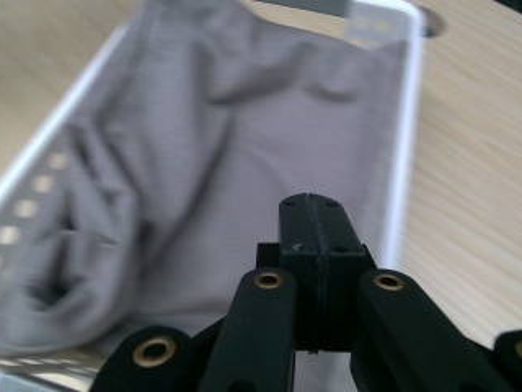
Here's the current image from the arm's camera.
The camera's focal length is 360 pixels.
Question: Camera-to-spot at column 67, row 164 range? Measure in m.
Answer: approximately 0.193 m

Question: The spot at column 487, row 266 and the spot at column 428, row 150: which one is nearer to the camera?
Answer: the spot at column 487, row 266

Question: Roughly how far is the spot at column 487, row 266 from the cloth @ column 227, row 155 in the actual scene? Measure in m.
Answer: approximately 0.180 m

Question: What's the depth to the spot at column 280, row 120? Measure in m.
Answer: approximately 0.252 m

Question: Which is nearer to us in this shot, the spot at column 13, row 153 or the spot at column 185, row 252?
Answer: the spot at column 185, row 252

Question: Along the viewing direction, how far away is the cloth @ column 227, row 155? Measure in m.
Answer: approximately 0.238 m

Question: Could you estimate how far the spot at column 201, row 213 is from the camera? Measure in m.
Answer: approximately 0.219 m

